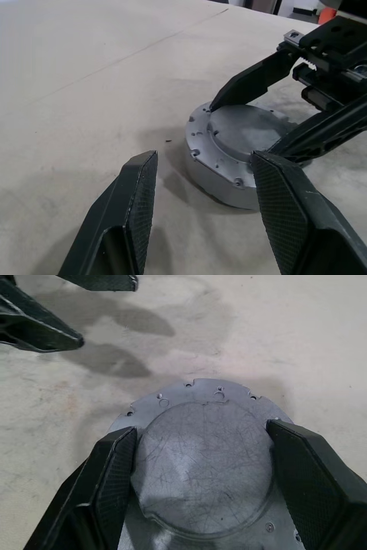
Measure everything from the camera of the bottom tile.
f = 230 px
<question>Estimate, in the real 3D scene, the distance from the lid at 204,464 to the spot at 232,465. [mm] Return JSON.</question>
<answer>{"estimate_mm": 11}</answer>
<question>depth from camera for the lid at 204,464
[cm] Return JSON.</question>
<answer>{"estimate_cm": 8.9}</answer>
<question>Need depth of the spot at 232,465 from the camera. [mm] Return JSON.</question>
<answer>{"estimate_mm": 88}</answer>
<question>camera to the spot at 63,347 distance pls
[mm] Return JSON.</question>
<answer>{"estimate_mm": 92}</answer>
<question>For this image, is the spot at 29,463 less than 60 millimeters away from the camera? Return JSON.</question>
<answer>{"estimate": false}</answer>
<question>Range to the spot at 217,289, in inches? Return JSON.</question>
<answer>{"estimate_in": 7.4}</answer>
